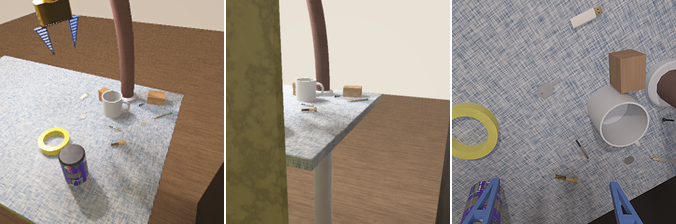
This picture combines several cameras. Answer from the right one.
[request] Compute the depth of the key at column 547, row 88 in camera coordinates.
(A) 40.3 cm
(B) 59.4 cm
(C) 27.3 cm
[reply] A
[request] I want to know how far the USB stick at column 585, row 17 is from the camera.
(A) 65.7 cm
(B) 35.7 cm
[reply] B
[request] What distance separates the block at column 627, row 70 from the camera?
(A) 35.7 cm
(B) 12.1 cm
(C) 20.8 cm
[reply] A
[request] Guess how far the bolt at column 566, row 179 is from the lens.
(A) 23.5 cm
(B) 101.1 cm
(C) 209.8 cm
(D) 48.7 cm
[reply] D
